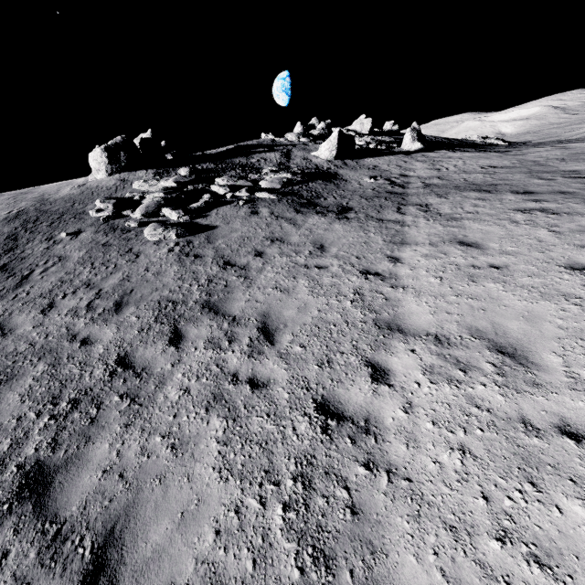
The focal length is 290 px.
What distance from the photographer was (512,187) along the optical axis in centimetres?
1148

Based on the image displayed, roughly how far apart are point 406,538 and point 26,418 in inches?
229

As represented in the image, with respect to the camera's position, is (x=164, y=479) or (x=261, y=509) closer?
(x=261, y=509)

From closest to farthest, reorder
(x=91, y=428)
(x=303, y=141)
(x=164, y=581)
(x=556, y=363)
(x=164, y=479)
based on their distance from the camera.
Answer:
(x=164, y=581) → (x=164, y=479) → (x=556, y=363) → (x=91, y=428) → (x=303, y=141)

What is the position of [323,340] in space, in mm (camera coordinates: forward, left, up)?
(5555, -582, -911)

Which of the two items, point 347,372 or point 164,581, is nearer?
point 164,581

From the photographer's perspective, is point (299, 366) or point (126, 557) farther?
point (299, 366)

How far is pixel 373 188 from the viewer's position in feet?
49.1

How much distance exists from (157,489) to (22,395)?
3579mm

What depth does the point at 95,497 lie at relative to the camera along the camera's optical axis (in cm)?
367

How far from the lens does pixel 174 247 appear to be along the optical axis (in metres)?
10.3

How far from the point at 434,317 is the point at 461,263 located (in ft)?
7.61

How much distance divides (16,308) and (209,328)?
5688 mm

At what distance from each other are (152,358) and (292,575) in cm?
430

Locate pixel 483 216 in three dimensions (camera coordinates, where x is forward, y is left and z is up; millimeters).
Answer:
(9312, -6097, 2430)

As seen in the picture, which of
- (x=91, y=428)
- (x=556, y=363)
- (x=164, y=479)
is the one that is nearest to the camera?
(x=164, y=479)

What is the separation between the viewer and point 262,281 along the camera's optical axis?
7.90 m

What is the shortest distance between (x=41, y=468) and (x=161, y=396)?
66.7 inches

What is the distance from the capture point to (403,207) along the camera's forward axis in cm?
1177

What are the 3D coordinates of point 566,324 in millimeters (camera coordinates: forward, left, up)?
(4637, -4340, -500)

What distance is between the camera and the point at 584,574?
241 centimetres

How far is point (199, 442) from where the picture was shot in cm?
412

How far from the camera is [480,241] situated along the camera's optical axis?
775 centimetres
